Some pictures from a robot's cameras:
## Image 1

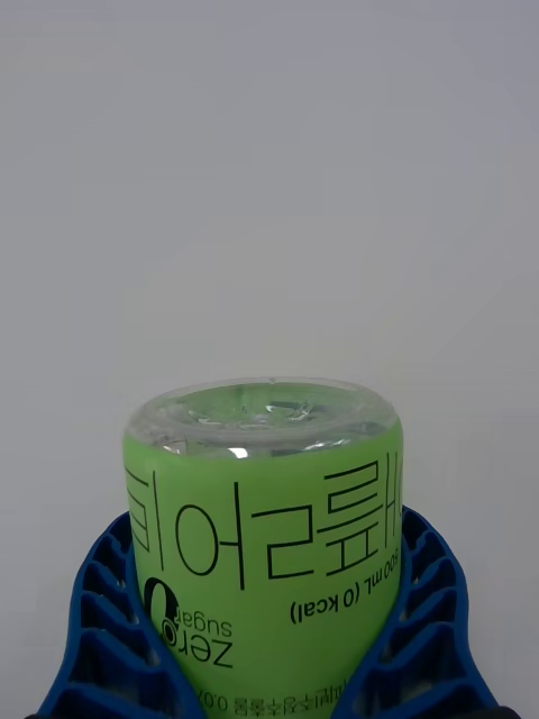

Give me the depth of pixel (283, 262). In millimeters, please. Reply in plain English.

The camera is separated from pixel (283, 262) by 285 millimetres.

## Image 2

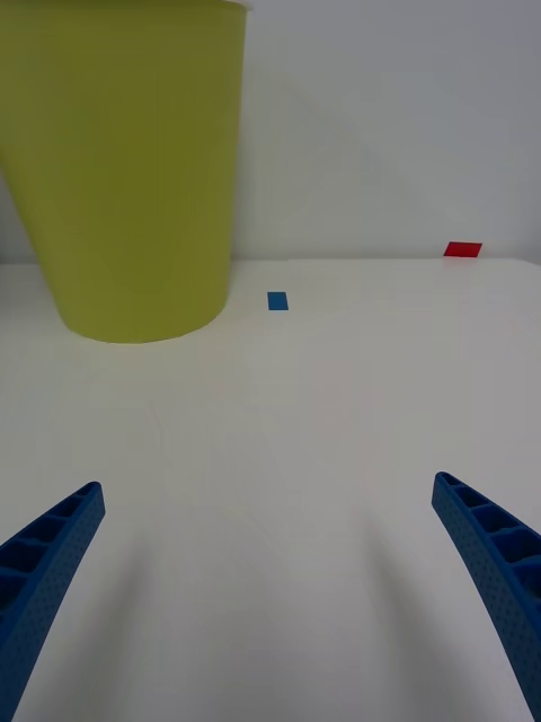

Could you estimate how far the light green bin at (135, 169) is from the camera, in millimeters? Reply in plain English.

In this image, the depth of the light green bin at (135, 169) is roughly 284 millimetres.

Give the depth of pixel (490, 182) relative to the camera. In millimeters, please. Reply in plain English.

From the look of it, pixel (490, 182) is 494 millimetres from the camera.

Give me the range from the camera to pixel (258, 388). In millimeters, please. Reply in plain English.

From the lens, pixel (258, 388) is about 325 millimetres away.

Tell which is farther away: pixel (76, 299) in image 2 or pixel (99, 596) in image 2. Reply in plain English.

From the camera's viewpoint, the farther of pixel (76, 299) in image 2 and pixel (99, 596) in image 2 is pixel (76, 299) in image 2.

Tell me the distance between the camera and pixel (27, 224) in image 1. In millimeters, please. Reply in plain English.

From where the picture was taken, pixel (27, 224) in image 1 is about 302 millimetres away.

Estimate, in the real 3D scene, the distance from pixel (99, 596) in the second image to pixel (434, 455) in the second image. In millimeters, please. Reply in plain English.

Straight-line distance, pixel (99, 596) in the second image to pixel (434, 455) in the second image: 203 millimetres.

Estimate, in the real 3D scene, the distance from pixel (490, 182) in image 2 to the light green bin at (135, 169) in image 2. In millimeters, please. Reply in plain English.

The real-world distance between pixel (490, 182) in image 2 and the light green bin at (135, 169) in image 2 is approximately 404 millimetres.

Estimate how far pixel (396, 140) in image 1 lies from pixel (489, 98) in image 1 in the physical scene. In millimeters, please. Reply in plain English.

Measured point to point, pixel (489, 98) in image 1 and pixel (396, 140) in image 1 are 70 millimetres apart.

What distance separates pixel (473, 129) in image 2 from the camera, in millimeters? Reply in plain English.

The depth of pixel (473, 129) in image 2 is 458 millimetres.

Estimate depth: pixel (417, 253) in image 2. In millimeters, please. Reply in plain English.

Pixel (417, 253) in image 2 is at a depth of 542 millimetres.

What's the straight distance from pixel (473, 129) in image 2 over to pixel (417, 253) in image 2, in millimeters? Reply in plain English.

The real-world distance between pixel (473, 129) in image 2 and pixel (417, 253) in image 2 is approximately 142 millimetres.

